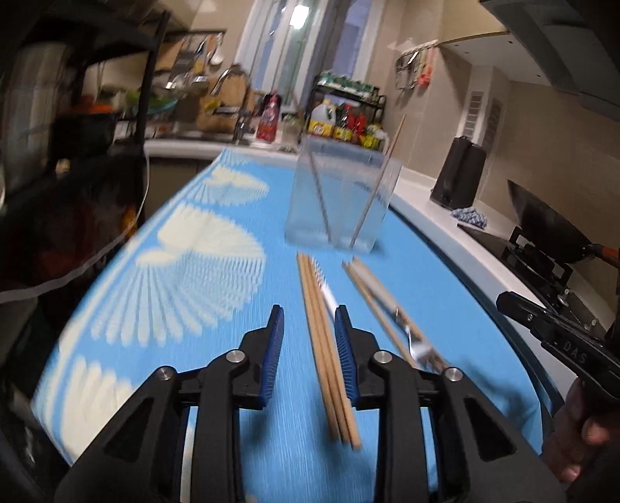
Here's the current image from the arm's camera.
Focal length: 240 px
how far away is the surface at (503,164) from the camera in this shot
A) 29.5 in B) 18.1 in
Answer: A
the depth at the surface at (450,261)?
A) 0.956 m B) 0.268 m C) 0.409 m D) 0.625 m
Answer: C
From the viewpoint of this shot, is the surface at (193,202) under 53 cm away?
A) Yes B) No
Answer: A
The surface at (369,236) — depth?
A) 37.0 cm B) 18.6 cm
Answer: A
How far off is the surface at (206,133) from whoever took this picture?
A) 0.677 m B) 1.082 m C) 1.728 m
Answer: B
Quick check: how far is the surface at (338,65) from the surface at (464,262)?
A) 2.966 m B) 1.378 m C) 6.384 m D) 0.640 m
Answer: B
